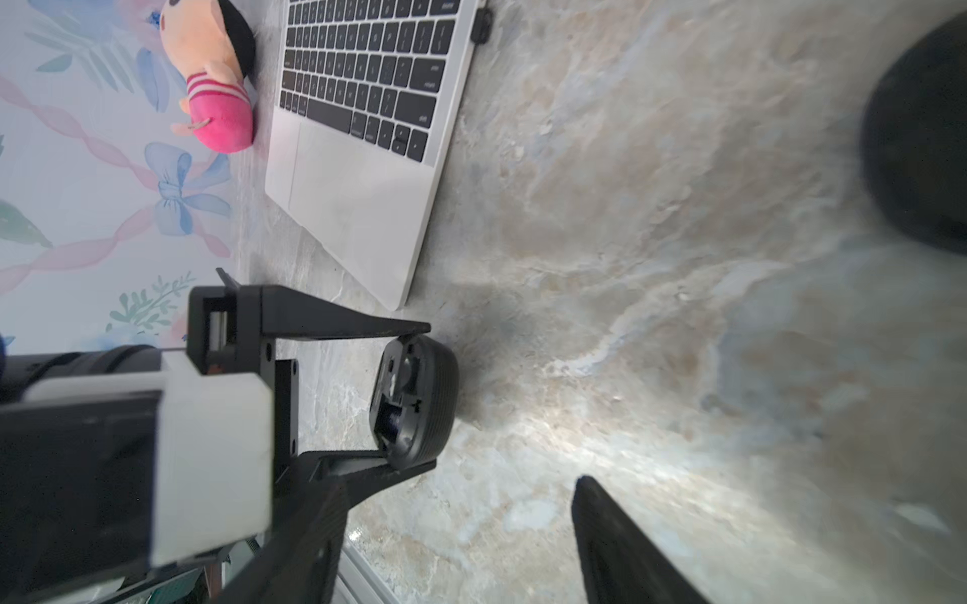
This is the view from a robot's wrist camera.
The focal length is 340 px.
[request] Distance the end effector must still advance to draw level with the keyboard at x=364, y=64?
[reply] Roughly 24 centimetres ahead of the tips.
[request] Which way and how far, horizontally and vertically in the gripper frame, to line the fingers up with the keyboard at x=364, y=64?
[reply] It's 8 centimetres to the left and 12 centimetres up in the gripper's frame.
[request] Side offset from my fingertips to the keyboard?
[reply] Just about 8 centimetres to the left.
